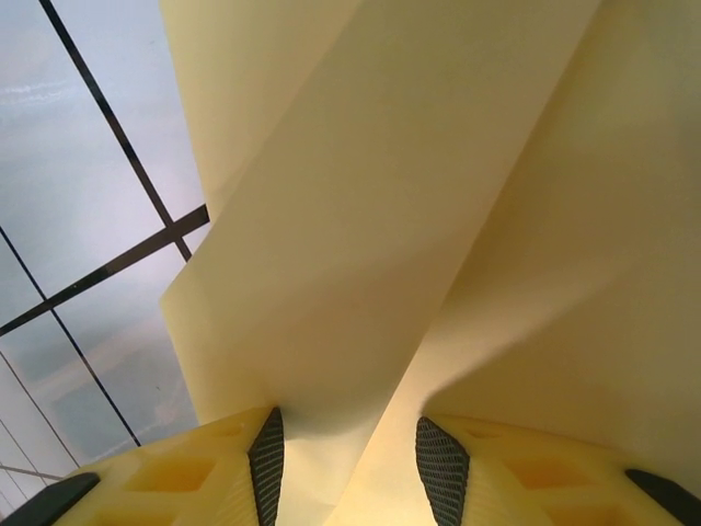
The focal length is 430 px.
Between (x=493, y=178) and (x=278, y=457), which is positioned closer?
(x=493, y=178)

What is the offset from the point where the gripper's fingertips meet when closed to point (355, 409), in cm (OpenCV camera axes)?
(-0.1, -0.3, 0.4)

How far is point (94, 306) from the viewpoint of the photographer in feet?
0.48

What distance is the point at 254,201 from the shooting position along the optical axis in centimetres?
8.6

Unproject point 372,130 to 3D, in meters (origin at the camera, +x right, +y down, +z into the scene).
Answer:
(0.004, -0.021, 0.067)

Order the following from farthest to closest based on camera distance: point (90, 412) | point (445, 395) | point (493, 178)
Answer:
point (90, 412)
point (445, 395)
point (493, 178)

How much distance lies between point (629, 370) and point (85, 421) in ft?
0.74

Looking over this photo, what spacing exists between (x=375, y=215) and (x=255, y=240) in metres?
0.03

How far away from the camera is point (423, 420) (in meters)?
0.09

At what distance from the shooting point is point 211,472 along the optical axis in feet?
0.21

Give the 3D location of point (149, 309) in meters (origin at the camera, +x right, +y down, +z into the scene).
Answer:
(-0.060, 0.012, 0.128)

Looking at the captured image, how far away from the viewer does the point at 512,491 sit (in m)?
0.06

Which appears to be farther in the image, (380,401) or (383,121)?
(380,401)

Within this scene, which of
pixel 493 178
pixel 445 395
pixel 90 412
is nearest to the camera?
pixel 493 178

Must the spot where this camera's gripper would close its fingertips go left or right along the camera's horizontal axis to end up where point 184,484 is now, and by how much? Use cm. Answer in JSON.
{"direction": "left", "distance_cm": 2.9}

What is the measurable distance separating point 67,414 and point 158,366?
0.12 m

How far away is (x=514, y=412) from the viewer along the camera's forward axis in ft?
0.25

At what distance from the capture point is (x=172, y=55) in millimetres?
82

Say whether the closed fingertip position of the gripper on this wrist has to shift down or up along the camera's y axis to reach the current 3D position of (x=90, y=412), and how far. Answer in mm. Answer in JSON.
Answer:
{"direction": "down", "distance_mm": 32}

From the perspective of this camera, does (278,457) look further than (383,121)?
Yes

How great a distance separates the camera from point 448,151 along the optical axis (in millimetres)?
63

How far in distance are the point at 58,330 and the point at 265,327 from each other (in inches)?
4.83

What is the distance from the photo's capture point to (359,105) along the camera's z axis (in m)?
0.07

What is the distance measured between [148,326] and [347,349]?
0.07 m

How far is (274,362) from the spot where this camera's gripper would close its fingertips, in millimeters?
26

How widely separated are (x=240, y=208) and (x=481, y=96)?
5.2 cm

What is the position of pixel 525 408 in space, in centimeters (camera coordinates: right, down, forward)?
(3.1, 2.5, 7.5)
